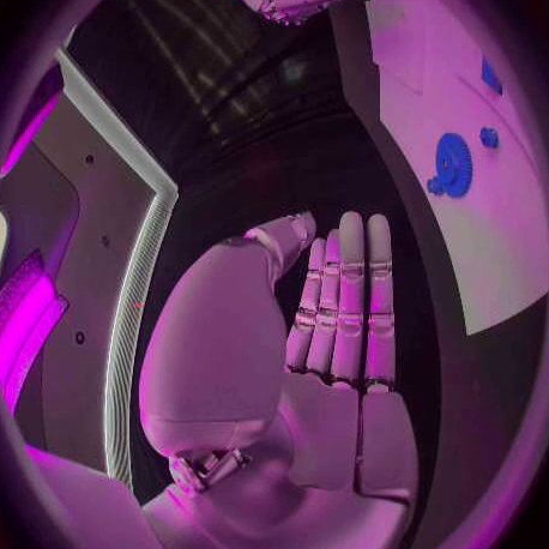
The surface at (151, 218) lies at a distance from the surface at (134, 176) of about 1.3 feet.
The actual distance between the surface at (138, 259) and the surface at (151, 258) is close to 0.4 feet.
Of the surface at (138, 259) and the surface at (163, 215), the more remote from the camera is the surface at (163, 215).
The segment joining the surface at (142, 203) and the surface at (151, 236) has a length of 1.0 feet.
